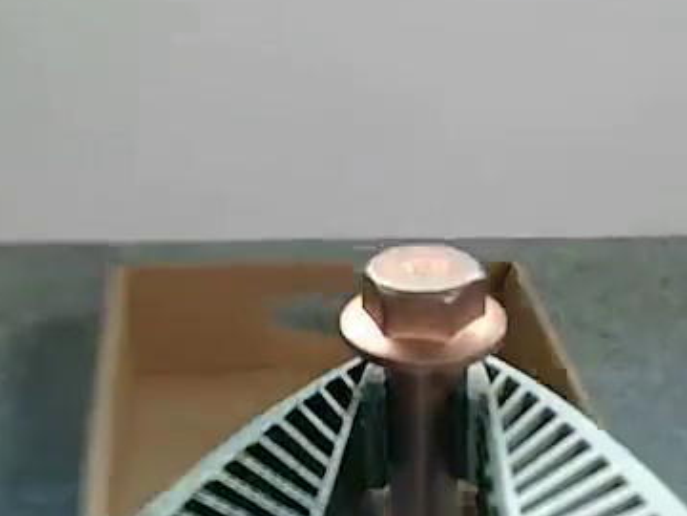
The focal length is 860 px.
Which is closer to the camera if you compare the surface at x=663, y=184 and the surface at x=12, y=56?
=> surface at x=12, y=56
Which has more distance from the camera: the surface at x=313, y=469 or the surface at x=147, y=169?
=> surface at x=147, y=169
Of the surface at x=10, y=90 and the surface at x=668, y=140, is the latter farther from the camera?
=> yep
